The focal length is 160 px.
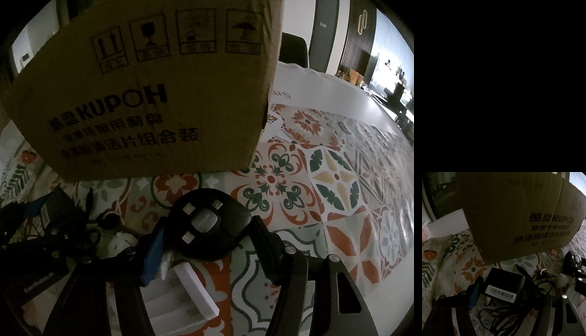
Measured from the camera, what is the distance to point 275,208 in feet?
0.430

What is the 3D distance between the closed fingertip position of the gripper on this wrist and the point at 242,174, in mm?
55

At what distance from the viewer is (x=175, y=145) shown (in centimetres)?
11.4

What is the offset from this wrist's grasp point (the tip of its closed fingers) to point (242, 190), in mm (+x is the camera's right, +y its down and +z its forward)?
(28, -25, 13)

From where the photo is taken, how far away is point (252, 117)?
0.094m

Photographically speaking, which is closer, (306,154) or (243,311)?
(243,311)

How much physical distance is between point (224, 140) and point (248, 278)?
0.106 meters

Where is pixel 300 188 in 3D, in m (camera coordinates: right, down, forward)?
(0.090, 0.011, 0.140)

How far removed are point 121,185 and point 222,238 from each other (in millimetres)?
116

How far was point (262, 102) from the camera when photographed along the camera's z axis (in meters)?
0.084

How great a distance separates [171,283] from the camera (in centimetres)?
9.3

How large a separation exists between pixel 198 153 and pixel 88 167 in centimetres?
11.3

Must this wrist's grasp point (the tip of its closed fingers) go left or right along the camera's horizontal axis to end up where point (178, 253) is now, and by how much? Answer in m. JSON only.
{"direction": "left", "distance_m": 0.025}

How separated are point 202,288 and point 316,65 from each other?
346.3cm

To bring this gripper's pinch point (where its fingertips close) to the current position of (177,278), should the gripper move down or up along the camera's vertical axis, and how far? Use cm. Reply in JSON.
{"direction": "down", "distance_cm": 3.3}

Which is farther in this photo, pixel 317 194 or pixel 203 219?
pixel 317 194

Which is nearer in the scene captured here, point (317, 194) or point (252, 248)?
point (252, 248)

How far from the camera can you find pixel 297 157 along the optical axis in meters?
0.161

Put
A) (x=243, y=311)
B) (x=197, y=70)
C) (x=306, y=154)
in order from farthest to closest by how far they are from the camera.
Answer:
1. (x=306, y=154)
2. (x=243, y=311)
3. (x=197, y=70)

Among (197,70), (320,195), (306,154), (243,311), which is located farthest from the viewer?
(306,154)

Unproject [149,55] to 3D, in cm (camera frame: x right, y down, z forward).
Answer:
(-2.9, -5.8, 5.5)

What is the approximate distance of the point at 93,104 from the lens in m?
0.072

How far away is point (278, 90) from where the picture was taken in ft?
0.815

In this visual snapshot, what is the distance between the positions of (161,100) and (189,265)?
107 millimetres

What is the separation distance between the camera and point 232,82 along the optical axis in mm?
73

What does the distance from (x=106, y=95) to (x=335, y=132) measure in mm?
290

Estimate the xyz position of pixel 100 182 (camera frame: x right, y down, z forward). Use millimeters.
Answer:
(-124, 5, 151)
